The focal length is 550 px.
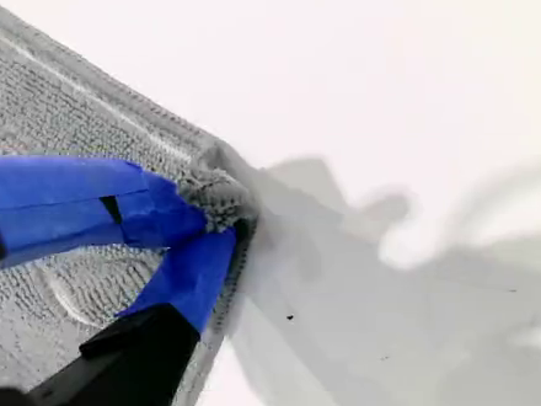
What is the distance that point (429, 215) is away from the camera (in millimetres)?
120

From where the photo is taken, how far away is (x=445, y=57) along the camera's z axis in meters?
0.108

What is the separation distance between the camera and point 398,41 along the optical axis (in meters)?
0.111

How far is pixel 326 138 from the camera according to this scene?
0.407ft

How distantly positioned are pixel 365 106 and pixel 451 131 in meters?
0.018

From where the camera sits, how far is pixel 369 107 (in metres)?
0.118

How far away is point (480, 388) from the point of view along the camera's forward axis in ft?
0.415

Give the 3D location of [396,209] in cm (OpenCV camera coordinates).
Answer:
(2.8, 0.1, 12.3)

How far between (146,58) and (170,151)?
2.5 centimetres

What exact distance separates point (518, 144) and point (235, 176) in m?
0.065

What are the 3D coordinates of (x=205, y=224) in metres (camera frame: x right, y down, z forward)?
(-0.016, 0.005, 0.134)

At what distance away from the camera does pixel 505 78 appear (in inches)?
4.13

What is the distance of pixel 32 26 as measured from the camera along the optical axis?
0.155 m

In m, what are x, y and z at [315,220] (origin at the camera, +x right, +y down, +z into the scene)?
(0.011, 0.004, 0.133)

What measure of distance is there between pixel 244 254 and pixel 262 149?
29 mm

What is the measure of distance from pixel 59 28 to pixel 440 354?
128mm

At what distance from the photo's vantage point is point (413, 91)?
0.370 ft

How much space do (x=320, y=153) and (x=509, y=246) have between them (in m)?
0.044
